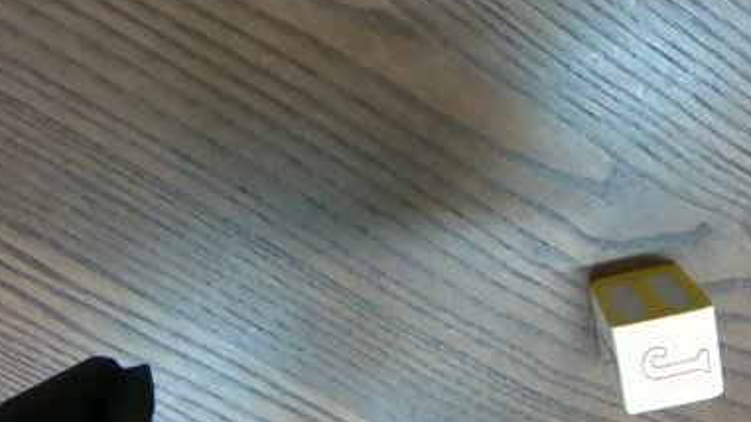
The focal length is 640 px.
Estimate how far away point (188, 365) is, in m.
0.216
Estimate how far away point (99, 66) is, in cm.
18.7
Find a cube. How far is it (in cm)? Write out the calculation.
Position in the image: (651, 306)
Edge pixels: (644, 268), (672, 405)
Size in pixels = √((672 - 644)² + (405 - 268)²) = 140 px
Physical size ≈ 4.1 cm
Depth = focal length · physical size / size in pixels = 640 · 4.1 / 140 = 18.7 cm
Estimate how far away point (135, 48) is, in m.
0.186
